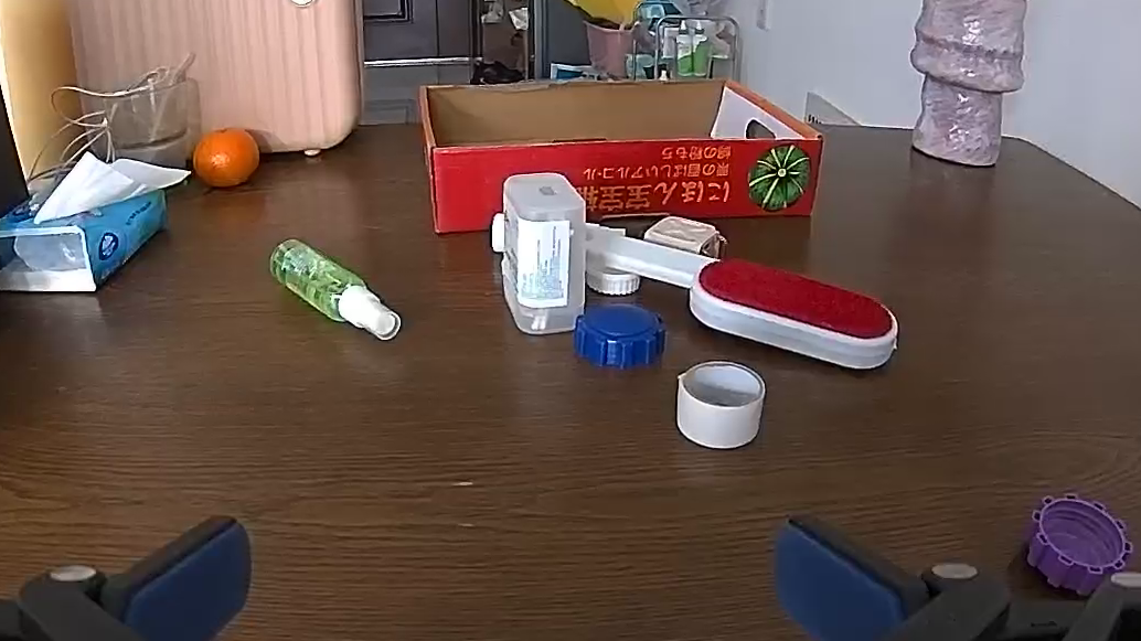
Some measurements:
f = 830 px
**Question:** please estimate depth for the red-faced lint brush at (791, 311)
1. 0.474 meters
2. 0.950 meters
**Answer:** 1. 0.474 meters

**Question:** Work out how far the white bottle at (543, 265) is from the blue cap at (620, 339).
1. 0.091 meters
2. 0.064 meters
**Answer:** 2. 0.064 meters

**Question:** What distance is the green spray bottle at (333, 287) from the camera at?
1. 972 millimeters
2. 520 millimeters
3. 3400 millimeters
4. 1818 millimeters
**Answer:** 2. 520 millimeters

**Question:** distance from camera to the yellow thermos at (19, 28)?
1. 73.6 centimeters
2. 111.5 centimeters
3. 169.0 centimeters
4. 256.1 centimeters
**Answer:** 1. 73.6 centimeters

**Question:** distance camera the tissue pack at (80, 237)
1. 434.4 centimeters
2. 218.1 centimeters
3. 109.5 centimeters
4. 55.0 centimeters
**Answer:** 4. 55.0 centimeters

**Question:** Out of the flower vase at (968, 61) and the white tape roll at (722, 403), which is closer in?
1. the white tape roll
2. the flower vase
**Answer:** 1. the white tape roll

